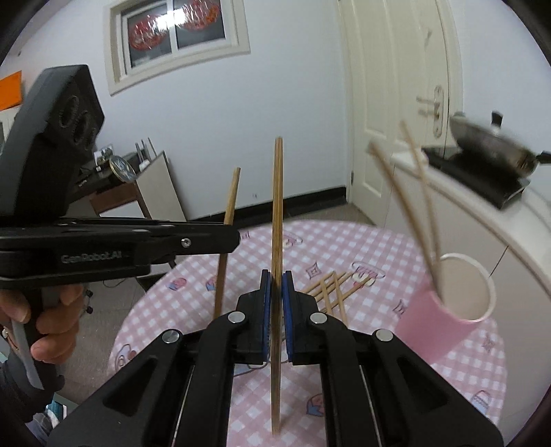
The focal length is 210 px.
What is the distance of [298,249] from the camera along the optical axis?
0.35 metres

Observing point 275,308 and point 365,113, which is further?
point 365,113

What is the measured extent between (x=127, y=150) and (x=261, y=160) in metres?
1.01

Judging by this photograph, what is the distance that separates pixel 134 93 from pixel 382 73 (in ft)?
5.20

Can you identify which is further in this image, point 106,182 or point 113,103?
point 113,103

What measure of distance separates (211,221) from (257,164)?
588 mm

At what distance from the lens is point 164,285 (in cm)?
31.1

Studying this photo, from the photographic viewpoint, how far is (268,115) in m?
1.33

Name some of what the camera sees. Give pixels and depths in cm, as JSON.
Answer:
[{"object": "pink cup", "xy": [433, 316], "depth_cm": 12.5}]

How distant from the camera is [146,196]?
910mm

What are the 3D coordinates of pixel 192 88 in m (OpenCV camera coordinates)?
(-0.540, -0.899, 1.120)

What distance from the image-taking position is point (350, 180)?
166.5 cm

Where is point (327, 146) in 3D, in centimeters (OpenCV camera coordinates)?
(41.1, -60.3, 154.1)

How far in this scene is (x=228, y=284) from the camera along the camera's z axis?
1.005 feet

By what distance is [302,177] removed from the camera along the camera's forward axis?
5.420ft

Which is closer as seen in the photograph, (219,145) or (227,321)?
(227,321)

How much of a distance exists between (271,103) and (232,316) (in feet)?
4.89

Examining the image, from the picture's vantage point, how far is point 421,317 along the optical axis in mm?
141
